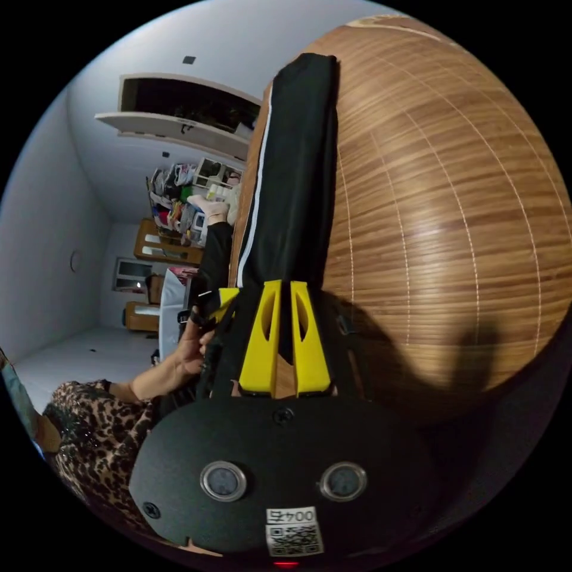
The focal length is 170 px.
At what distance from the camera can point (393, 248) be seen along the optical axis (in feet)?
0.461

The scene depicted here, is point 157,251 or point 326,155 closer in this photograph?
point 326,155

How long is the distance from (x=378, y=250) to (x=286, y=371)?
0.230 m

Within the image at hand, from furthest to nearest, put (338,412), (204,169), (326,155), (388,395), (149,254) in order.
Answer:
(149,254)
(204,169)
(326,155)
(388,395)
(338,412)

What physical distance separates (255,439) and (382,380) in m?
0.151

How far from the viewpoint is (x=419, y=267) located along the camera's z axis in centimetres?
12.0

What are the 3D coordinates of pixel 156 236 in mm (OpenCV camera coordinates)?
(-3447, -1406, 3421)

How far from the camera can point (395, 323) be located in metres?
0.136

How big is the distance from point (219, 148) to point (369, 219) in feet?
8.877

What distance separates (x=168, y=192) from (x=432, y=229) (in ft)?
10.178

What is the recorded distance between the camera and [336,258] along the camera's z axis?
0.196m

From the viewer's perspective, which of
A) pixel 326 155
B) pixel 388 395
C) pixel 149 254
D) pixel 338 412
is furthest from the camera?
pixel 149 254

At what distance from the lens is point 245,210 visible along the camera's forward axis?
0.456 m

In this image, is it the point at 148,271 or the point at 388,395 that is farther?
the point at 148,271

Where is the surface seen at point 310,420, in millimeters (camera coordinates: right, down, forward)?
(7, 42, 44)

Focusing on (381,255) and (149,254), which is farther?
(149,254)

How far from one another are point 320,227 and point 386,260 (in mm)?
96

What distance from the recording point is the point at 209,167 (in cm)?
193.7

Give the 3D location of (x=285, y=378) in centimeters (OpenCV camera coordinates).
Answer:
(-0.6, 15.1, 26.7)

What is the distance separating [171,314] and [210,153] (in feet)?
7.719

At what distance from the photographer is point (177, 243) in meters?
3.678

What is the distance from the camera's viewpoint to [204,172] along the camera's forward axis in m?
1.921

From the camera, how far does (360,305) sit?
16.7cm
